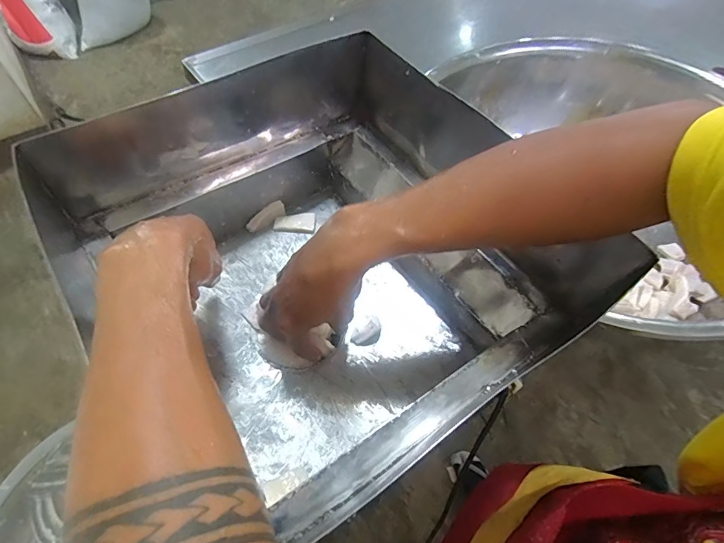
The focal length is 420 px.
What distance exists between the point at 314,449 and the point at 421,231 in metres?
0.23

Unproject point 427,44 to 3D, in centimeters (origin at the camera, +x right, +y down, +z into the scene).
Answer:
(25.1, -87.6, 167.6)

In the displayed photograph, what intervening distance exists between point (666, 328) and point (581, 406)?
1087mm

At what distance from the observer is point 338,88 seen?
517 mm

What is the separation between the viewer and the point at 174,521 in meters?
0.15

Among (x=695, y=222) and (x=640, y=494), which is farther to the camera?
(x=640, y=494)

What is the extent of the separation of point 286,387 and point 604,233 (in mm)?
306

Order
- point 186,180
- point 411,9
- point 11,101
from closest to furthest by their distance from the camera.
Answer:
point 186,180 < point 411,9 < point 11,101

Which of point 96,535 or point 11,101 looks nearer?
point 96,535

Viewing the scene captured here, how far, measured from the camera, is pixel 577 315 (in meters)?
0.39

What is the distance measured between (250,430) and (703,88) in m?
0.99

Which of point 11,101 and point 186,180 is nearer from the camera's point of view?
point 186,180

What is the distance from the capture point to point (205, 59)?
1.09m

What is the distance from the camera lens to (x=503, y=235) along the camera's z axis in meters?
0.30

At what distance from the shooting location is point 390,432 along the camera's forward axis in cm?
32.1

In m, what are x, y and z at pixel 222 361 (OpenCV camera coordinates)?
(-0.147, 0.094, 0.424)

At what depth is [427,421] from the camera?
0.33 m

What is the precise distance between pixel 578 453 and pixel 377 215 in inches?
55.27

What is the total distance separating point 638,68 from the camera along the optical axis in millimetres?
883

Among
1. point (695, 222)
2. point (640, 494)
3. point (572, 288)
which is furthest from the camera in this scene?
point (572, 288)

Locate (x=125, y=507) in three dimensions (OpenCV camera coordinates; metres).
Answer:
(-0.091, 0.090, 0.150)

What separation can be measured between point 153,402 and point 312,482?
6.20 inches

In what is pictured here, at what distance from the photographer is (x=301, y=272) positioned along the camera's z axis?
332mm
